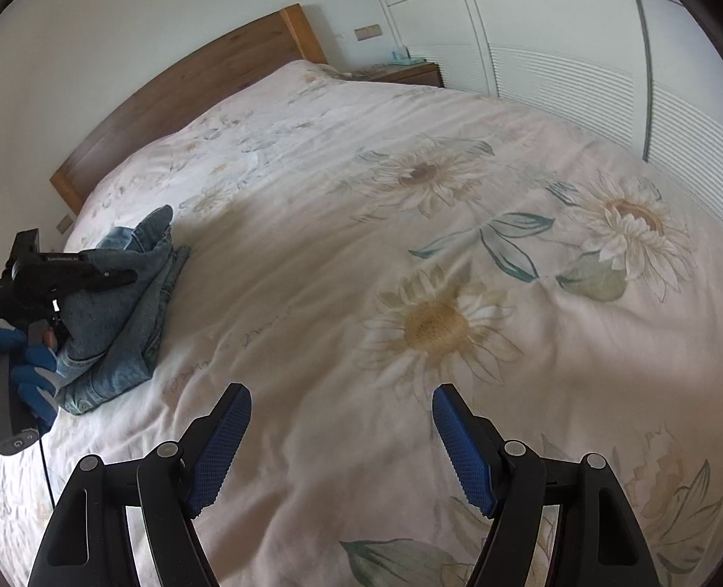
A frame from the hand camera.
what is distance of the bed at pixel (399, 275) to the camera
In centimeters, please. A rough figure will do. About 21 cm.
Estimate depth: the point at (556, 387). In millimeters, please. Roughly 130 mm from the viewpoint.
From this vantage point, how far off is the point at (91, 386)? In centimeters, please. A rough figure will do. The depth is 22 cm.
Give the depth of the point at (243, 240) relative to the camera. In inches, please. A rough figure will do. Around 12 in.
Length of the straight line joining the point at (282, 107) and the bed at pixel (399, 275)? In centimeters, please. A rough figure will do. Around 95 cm.
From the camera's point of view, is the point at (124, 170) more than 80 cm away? yes
